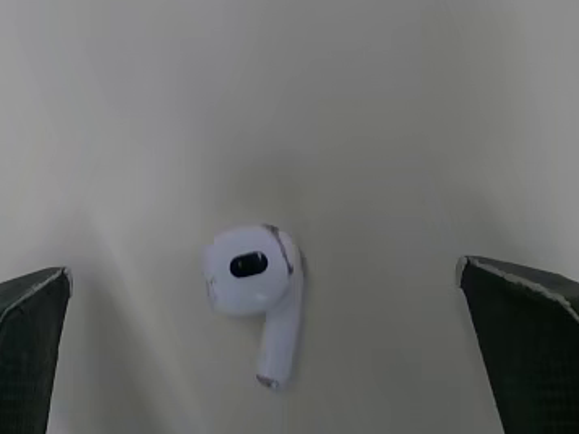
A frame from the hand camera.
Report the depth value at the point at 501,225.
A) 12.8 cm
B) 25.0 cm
A)
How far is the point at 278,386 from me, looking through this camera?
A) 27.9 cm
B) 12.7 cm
B)
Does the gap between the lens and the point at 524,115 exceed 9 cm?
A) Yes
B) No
A)
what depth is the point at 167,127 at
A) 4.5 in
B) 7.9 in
A)
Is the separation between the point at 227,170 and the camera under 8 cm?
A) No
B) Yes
A)
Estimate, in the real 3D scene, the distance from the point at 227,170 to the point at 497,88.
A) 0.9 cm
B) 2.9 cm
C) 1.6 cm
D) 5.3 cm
D)
